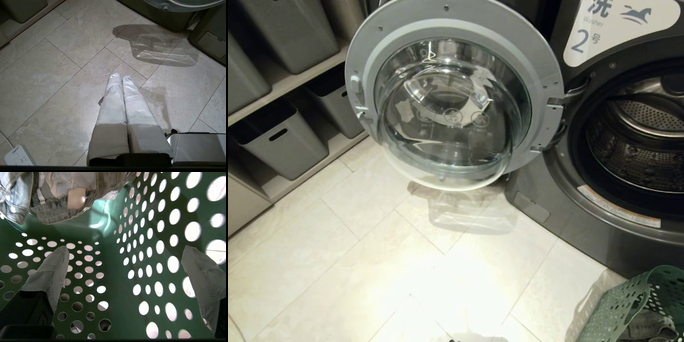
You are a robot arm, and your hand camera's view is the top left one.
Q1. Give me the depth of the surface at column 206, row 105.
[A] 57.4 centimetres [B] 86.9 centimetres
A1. B

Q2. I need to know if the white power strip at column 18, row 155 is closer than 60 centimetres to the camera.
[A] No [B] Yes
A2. A

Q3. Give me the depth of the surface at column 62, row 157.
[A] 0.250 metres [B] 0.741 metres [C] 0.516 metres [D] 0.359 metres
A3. B

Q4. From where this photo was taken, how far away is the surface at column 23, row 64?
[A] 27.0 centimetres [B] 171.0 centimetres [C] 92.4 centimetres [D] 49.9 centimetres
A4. C

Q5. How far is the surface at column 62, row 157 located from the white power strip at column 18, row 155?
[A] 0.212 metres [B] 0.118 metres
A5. A

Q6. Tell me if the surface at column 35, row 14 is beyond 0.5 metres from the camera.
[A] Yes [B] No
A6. A

